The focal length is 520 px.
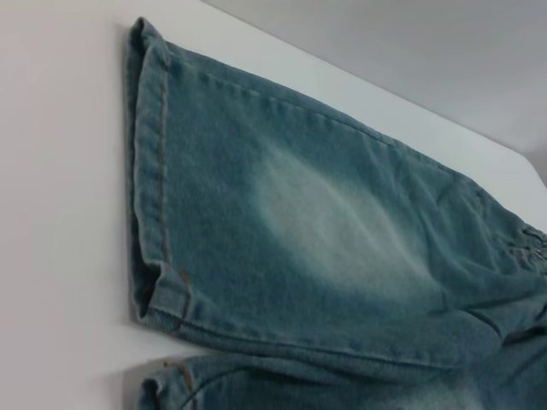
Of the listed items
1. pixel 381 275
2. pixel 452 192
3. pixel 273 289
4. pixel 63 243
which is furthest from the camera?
pixel 452 192

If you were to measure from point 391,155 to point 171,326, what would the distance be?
289mm

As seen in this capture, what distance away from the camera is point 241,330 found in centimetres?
23.1

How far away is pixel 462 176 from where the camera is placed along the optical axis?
0.525 m

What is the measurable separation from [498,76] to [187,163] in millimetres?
428

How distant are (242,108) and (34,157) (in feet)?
0.474

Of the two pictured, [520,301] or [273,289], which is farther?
[520,301]

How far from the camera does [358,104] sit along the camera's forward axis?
477mm

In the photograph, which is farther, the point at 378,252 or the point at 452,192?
the point at 452,192

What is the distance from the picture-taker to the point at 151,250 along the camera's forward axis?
0.739 ft

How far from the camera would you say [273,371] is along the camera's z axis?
22.1cm

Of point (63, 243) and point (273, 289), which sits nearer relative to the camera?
point (63, 243)

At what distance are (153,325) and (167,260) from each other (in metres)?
0.031

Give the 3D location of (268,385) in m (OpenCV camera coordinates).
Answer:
(0.001, 0.078, 0.227)

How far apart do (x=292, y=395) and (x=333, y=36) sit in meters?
0.318

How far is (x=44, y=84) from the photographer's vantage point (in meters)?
0.241

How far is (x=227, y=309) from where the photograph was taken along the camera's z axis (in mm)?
237

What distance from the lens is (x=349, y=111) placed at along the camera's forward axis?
0.454 metres

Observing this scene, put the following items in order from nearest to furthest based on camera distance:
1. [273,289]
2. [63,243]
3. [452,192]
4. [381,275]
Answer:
[63,243]
[273,289]
[381,275]
[452,192]

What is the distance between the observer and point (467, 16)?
46.8 cm

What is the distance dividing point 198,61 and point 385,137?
0.194 metres

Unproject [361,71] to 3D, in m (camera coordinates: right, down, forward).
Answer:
(0.089, -0.130, 0.500)

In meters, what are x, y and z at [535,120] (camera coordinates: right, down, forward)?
(0.340, -0.109, 0.668)
